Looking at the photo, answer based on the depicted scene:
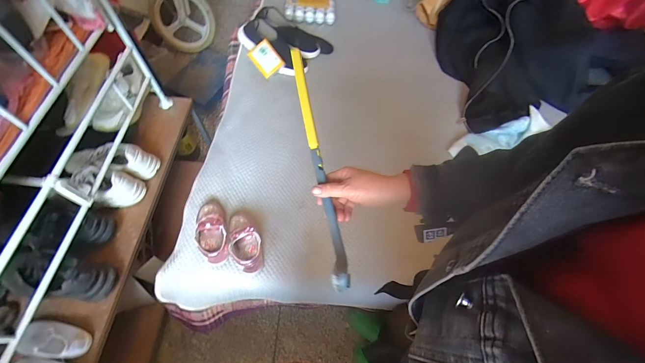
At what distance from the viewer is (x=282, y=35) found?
1.14 m

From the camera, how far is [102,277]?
30.55 inches

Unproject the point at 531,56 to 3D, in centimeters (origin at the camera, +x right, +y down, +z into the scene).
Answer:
(78.4, -47.1, 104.7)

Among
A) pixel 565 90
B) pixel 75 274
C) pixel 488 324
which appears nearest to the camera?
pixel 488 324

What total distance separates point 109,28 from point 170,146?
42.2 cm

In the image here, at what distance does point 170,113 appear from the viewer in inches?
46.68

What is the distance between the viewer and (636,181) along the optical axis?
14.0 centimetres

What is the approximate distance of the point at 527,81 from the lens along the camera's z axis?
3.494ft

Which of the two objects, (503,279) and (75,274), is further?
(75,274)

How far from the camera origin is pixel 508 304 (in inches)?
7.02

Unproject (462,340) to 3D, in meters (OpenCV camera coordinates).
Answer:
(0.098, 0.111, 0.196)

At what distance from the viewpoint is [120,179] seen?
88.2cm

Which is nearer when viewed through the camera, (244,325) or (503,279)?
(503,279)

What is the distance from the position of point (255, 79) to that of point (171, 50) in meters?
1.74

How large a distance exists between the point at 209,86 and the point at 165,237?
96.1 cm

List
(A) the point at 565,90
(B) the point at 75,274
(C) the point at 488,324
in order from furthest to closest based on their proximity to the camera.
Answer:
(A) the point at 565,90, (B) the point at 75,274, (C) the point at 488,324

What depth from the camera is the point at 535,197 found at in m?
0.16

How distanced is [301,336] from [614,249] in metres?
1.24

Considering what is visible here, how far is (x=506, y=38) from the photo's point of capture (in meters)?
1.07

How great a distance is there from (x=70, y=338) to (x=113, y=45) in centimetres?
87.6

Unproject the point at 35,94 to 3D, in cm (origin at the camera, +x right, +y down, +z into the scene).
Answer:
(-66.2, -20.1, 64.4)

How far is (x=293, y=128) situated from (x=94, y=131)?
66.7 cm

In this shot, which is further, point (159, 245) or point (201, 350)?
point (159, 245)
